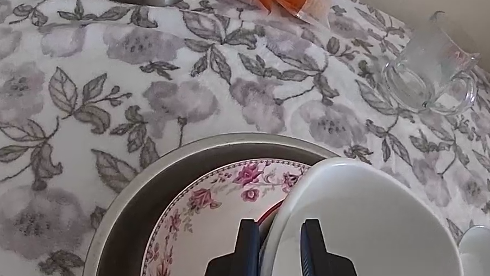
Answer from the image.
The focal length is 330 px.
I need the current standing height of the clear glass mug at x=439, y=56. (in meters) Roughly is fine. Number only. 0.11
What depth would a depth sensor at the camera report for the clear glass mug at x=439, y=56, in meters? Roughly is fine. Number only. 0.34
